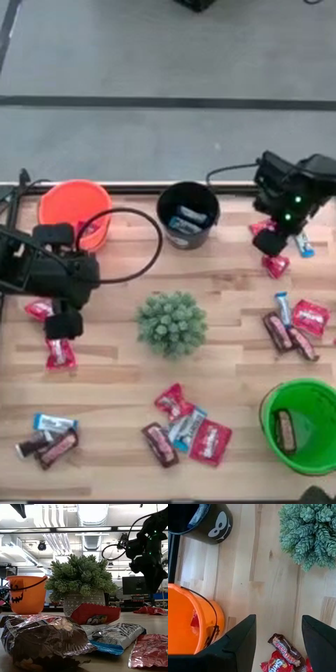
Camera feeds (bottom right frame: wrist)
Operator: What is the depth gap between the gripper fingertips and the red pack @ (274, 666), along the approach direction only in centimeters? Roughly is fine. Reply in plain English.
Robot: 18cm along the approach axis.
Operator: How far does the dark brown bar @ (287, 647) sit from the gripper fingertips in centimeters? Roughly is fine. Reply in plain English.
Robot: 26cm, roughly.
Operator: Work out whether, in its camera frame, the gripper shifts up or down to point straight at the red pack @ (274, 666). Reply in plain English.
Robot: Down, as the camera sees it.
